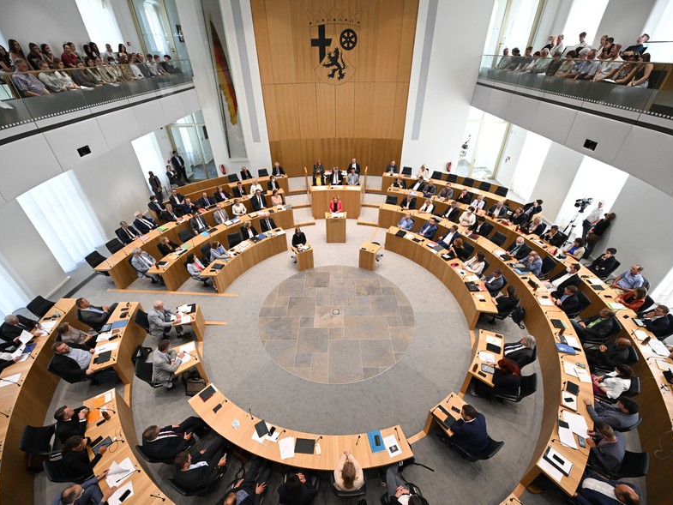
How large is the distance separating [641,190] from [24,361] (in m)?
15.0

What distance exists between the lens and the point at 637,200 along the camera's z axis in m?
8.45

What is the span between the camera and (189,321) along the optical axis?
661 cm

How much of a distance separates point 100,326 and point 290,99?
38.1 ft

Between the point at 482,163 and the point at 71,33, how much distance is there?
59.1 ft

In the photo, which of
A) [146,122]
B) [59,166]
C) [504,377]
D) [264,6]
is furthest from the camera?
[264,6]

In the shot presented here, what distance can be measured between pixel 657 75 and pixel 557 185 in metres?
5.82

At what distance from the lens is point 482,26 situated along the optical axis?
1186cm

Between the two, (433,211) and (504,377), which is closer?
(504,377)

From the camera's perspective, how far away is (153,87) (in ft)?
34.4

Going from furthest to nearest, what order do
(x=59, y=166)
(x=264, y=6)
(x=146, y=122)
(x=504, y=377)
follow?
1. (x=264, y=6)
2. (x=146, y=122)
3. (x=59, y=166)
4. (x=504, y=377)

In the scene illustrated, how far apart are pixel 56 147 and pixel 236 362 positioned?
6.37m

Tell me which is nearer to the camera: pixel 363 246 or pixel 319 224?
pixel 363 246

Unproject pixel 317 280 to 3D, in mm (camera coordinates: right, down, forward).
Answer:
(-576, 852, 8975)

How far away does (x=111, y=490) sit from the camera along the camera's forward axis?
12.8ft

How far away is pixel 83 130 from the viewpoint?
7494 millimetres

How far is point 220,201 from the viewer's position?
1187 centimetres

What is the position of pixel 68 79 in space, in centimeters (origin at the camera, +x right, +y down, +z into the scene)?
(-658, -424, 720)

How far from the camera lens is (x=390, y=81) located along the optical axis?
13289 mm

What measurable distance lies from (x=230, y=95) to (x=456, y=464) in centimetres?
1539

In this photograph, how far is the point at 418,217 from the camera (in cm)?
1050

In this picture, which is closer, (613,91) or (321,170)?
(613,91)

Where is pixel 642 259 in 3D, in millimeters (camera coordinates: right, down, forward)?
(8241, 186, 8206)
